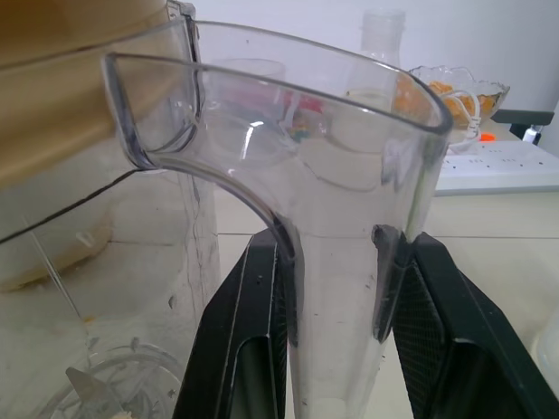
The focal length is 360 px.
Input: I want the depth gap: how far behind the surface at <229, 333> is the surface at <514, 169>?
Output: 33.2 cm, approximately.
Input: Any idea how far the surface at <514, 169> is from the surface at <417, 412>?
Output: Roughly 40.6 cm.
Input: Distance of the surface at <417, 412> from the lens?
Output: It's 7.1 cm away.
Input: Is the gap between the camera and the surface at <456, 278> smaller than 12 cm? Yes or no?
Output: Yes.
